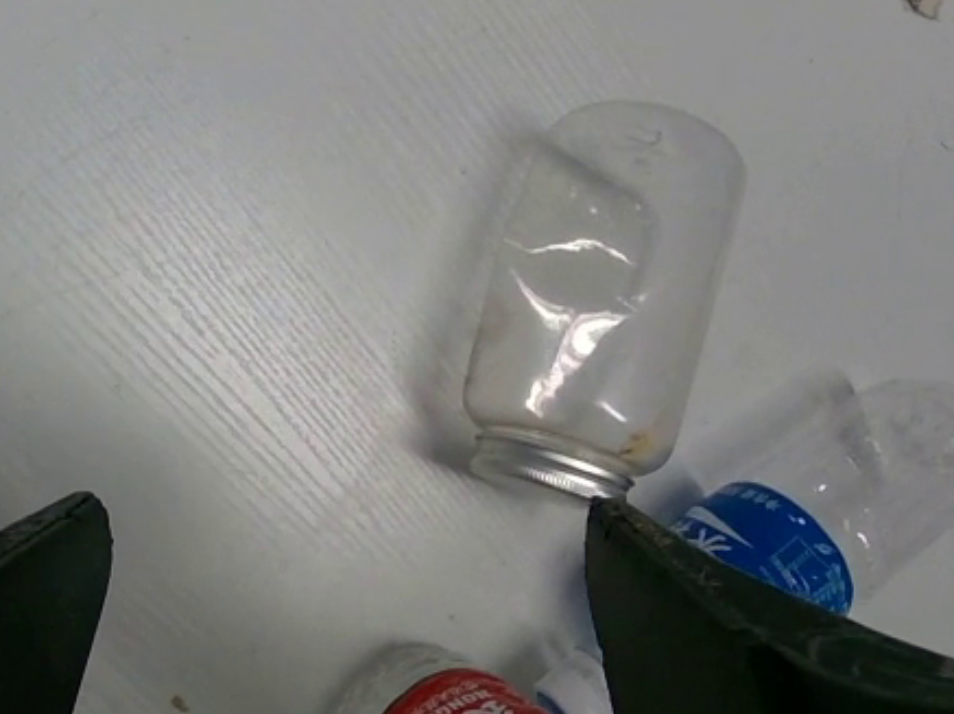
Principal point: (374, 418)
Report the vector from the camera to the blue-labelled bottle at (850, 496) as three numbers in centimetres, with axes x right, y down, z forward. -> [21.5, 3.5, 38.4]
